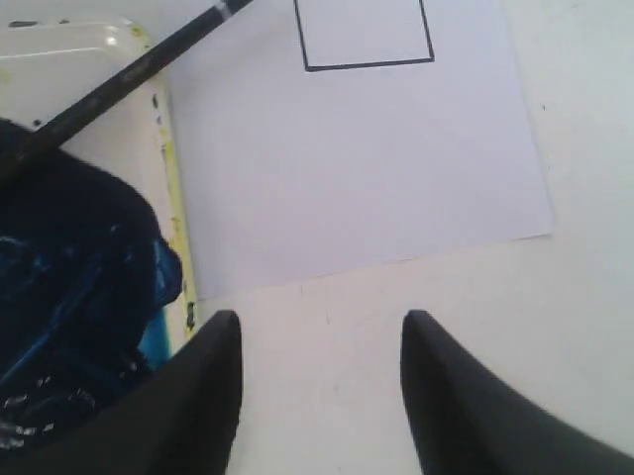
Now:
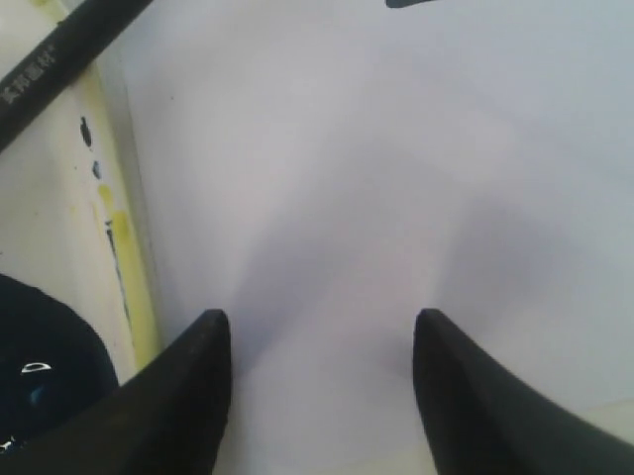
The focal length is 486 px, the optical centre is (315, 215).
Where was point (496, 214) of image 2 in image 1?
[349, 168]
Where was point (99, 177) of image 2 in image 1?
[160, 124]
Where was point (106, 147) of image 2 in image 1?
[164, 111]
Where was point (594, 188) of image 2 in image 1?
[394, 162]
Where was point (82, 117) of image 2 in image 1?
[154, 93]
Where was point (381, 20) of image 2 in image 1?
[304, 69]
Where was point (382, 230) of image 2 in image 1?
[295, 169]
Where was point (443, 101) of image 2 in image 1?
[330, 112]
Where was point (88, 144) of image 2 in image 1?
[155, 108]
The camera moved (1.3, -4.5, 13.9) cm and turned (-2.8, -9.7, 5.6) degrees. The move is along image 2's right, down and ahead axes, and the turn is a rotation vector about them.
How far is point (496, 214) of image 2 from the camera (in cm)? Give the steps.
In image 1: (349, 168)
Lens distortion: small
With the camera's turn undone = (349, 168) rotated by (2.8, 9.7, -5.6) degrees = (428, 135)
Parallax in y = 135 - 214 = -79 px
Pixels from centre = 135 - 215 = -80 px
Depth = (focal length * move down - pixels from centre * move ahead) / parallax = (486 * (-4.5) - (-80) * 13.9) / (-79) = (-2187 - (-1112)) / (-79) = -1075 / (-79) = 13.6 cm
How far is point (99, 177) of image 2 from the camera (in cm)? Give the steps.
In image 1: (160, 124)
Lens distortion: small
With the camera's turn undone = (160, 124) rotated by (2.8, 9.7, -5.6) degrees = (237, 115)
Parallax in x = 237 - 99 = 138 px
Pixels from centre = 237 - 315 = -78 px
Depth = (focal length * move right - pixels from centre * move ahead) / parallax = (486 * 1.3 - (-78) * 13.9) / 138 = (631.8 - (-1084.2)) / 138 = 1716 / 138 = 12.4 cm
